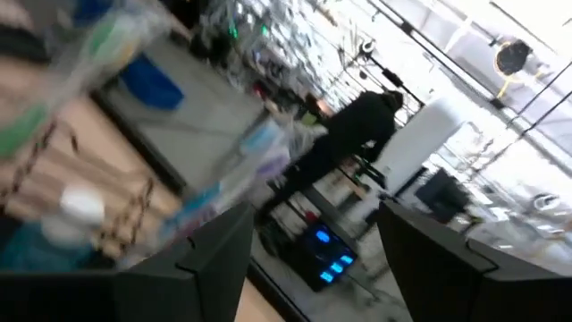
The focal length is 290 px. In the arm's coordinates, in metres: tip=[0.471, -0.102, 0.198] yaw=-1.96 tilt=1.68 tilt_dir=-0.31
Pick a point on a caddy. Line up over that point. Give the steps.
Caddy: pixel (54, 179)
Spot straight below the gripper: below the picture
Gap right in the picture ≈ -0.165 m
Gap up in the picture ≈ 0.176 m
Picture right, in the arm's axes = (cos(yaw), sin(yaw)) = (cos(-1.96), sin(-1.96)) = (-0.379, -0.925)
Picture up, in the arm's axes = (-sin(yaw), cos(yaw)) = (0.925, -0.379)
Move = gap right · picture right + gap up · picture up = -0.165 · (-0.379, -0.925) + 0.176 · (0.925, -0.379) = (0.225, 0.086) m
New position = tip + move = (0.471, -0.102) + (0.225, 0.086) = (0.696, -0.016) m
Distance to move = √(0.225² + 0.086²) = 0.241 m
Already lined up (within 0.02 m)? 0.241 ≥ 0.02, so no
